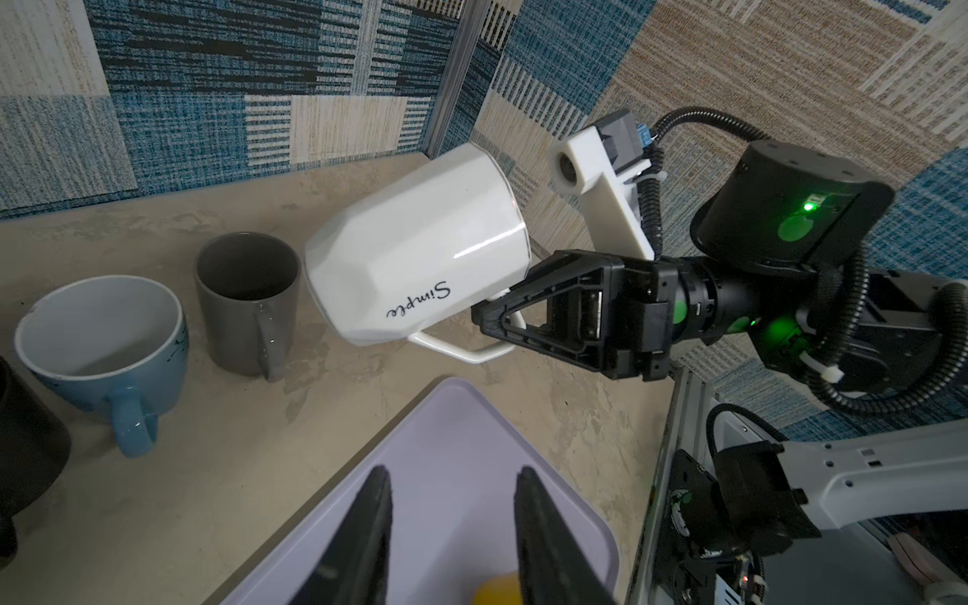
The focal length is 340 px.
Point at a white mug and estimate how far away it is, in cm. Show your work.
Location: (425, 248)
Edges: (336, 330), (525, 225)
Span in the image = sqrt((525 - 336)^2 + (330 - 225)^2) = 216 px
Actual span: about 10.8 cm
Depth = focal length * actual span / span in the image = 340 * 10.8 / 216 = 17.0 cm
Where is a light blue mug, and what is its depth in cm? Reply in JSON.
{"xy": [102, 337], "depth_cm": 27.2}
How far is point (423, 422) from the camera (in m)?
0.389
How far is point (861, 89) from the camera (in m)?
0.425
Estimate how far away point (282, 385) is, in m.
0.356
